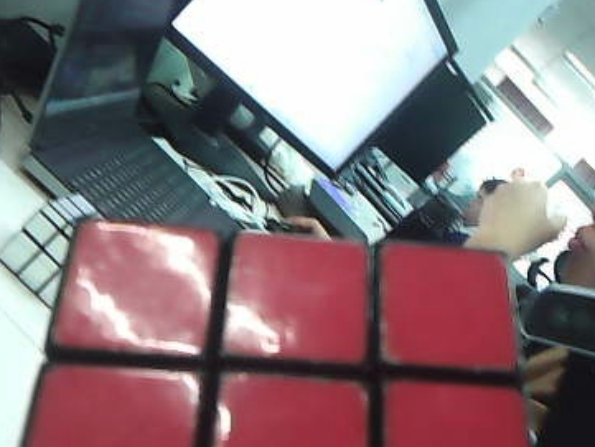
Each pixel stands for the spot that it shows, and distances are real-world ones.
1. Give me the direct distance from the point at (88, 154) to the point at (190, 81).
roughly 752 mm
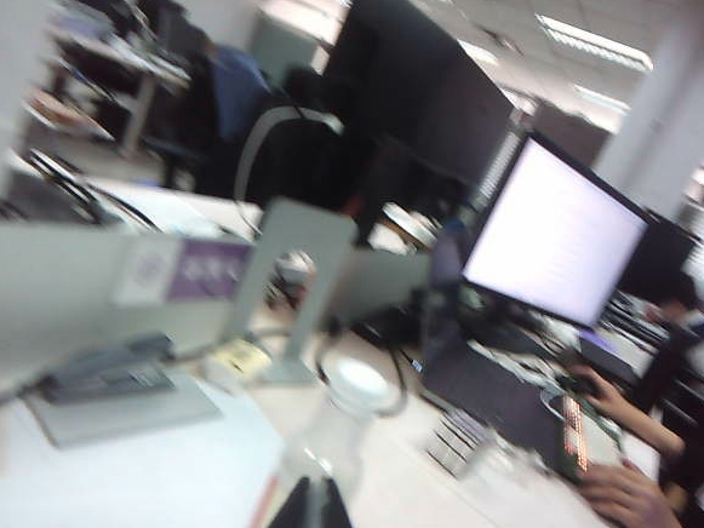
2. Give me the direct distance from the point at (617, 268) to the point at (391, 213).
roughly 682 mm
